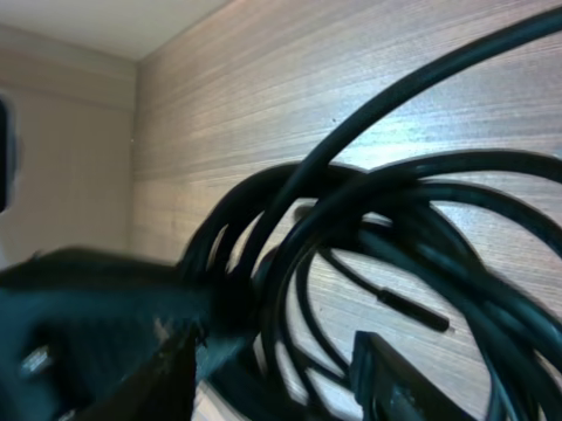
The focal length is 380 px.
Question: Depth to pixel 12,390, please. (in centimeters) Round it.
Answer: About 10 centimeters.

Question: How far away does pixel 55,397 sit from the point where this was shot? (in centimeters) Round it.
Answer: It's about 10 centimeters away.

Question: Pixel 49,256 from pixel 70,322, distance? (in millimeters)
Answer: It comes to 40 millimeters.

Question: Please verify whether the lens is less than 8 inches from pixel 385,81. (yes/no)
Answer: no

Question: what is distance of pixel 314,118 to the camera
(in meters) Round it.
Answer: The depth is 0.42 meters.

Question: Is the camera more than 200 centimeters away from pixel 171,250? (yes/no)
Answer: no

